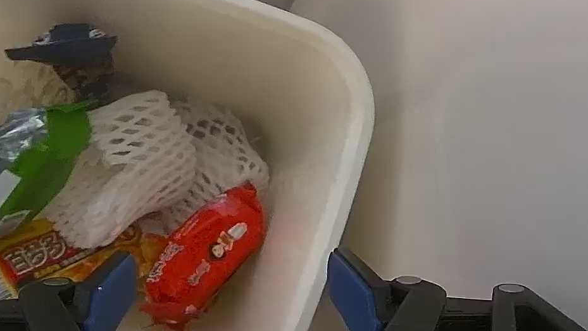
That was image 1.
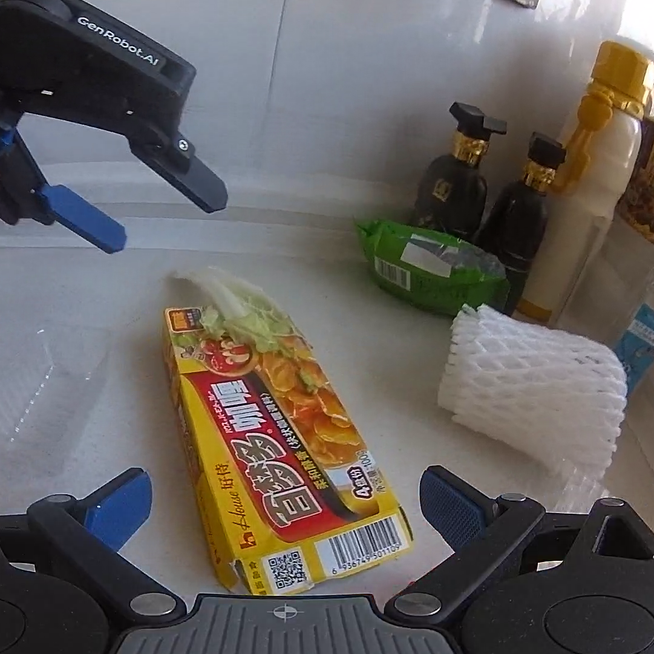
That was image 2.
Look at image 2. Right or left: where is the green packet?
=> right
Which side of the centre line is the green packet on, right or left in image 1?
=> left
